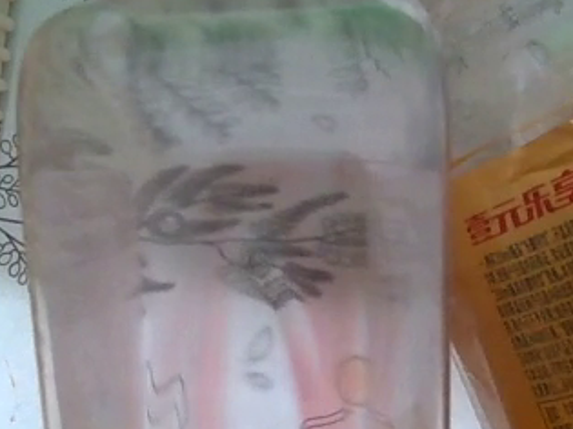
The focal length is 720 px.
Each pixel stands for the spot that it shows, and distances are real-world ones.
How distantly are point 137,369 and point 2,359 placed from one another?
0.266ft

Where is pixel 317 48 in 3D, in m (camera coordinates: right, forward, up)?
(0.003, 0.062, 0.014)

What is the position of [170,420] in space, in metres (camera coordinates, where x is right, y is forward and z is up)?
(-0.010, 0.060, -0.018)

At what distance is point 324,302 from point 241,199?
0.46 inches

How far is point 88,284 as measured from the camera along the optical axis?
0.062m

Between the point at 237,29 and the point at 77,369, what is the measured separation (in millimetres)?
33

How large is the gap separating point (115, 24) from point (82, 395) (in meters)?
0.033

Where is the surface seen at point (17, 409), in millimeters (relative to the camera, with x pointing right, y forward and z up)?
(-51, 131, -37)

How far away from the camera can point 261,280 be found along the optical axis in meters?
0.061

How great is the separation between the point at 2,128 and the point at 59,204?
0.071 metres

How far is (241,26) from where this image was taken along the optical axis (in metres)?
0.061

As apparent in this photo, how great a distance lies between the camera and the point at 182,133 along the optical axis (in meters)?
0.060

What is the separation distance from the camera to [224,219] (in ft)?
0.196

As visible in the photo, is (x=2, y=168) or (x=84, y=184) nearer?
(x=84, y=184)

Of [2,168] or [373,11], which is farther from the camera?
[2,168]

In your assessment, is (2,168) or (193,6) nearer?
(193,6)

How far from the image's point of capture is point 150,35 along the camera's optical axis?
0.061 meters

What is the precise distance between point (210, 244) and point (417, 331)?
0.022 meters

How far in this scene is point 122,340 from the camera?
0.061 meters

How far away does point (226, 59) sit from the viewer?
6.0cm

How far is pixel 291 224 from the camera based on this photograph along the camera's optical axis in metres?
0.061
